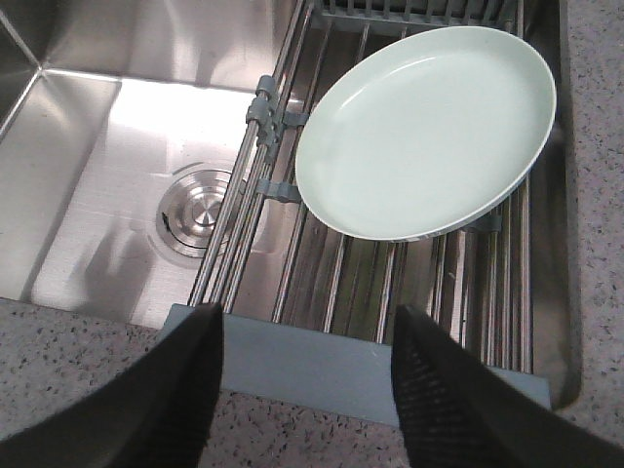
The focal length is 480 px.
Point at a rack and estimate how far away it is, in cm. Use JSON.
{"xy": [370, 366], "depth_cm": 23.3}
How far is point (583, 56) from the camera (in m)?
0.318
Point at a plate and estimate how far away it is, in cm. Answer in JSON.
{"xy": [426, 132], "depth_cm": 33.5}
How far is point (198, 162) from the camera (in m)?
0.565
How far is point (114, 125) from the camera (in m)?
0.600
